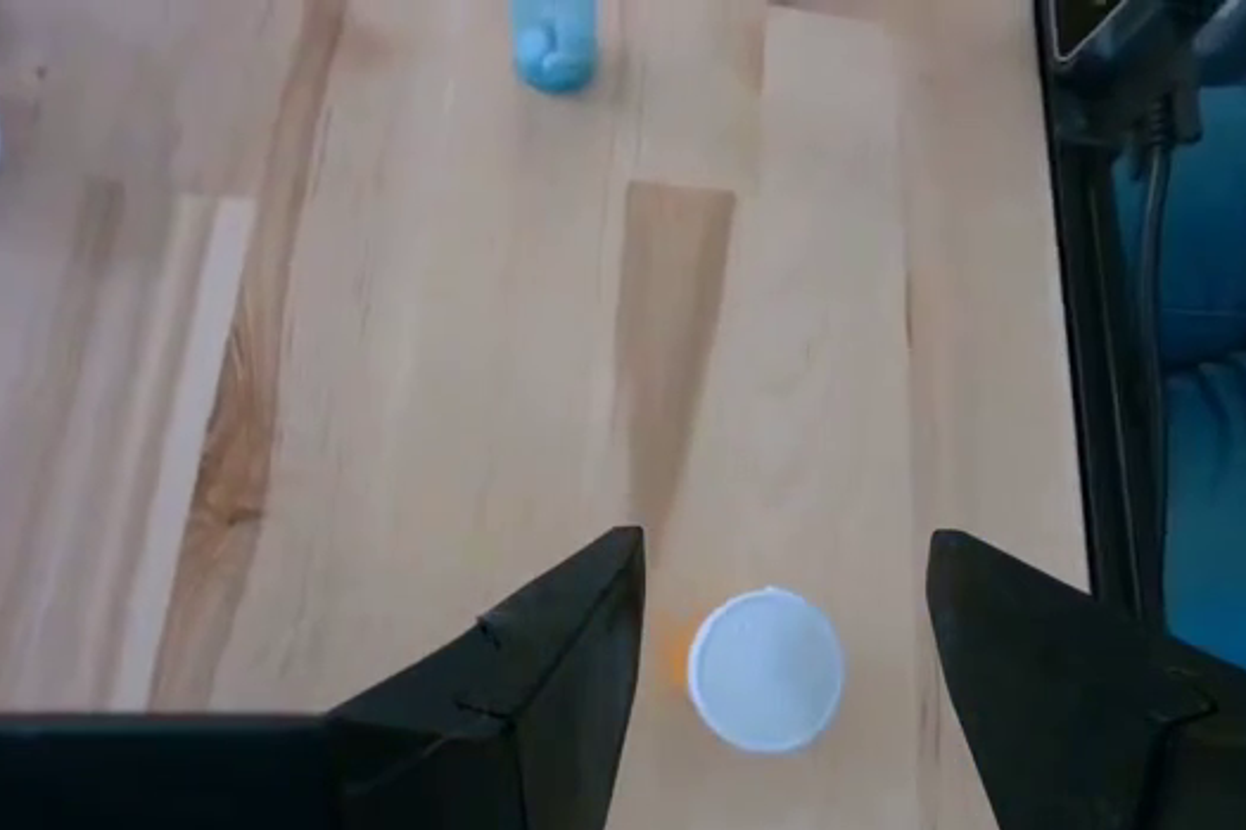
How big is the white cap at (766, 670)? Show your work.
Physical span ≈ 2.7 cm
Endpoints: (766, 586), (766, 752)
Apparent span = 752 − 586 = 166 px
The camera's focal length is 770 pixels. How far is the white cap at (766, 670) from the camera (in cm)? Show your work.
Depth = focal length × physical span / apparent span = 770 × 2.7 / 166 = 12.5 cm
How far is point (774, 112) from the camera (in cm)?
24.4
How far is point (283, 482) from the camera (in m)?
0.187
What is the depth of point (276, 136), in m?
0.210
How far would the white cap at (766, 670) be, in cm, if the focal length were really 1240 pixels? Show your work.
Depth = focal length × physical span / apparent span = 1240 × 2.7 / 166 = 20.2 cm
